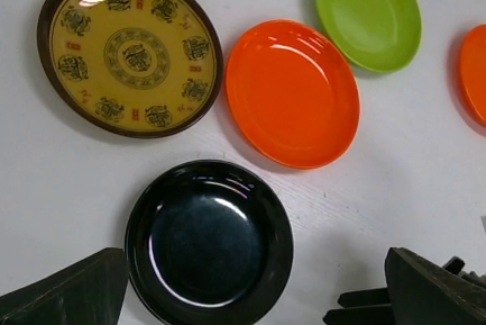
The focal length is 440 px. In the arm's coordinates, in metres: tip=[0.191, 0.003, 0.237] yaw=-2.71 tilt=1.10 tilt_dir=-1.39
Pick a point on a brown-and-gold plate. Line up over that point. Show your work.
Brown-and-gold plate: pixel (128, 50)
Spot straight below the gripper: (140, 267)
Offset right in the image ≈ -0.017 m
Offset up in the image ≈ 0.182 m
Image right, in the arm's axes = (cos(yaw), sin(yaw)) = (cos(-2.71), sin(-2.71)) = (-0.908, -0.418)
Image up, in the arm's axes = (-sin(yaw), cos(yaw)) = (0.418, -0.908)
Move = offset right × image right + offset up × image up = -0.017 × (-0.908, -0.418) + 0.182 × (0.418, -0.908) = (0.092, -0.158) m
New position = tip + move = (0.191, 0.003) + (0.092, -0.158) = (0.283, -0.155) m
Length of the move = √(0.092² + (-0.158)²) = 0.183 m
Lined up already (within 0.02 m)? 0.183 ≥ 0.02, so no
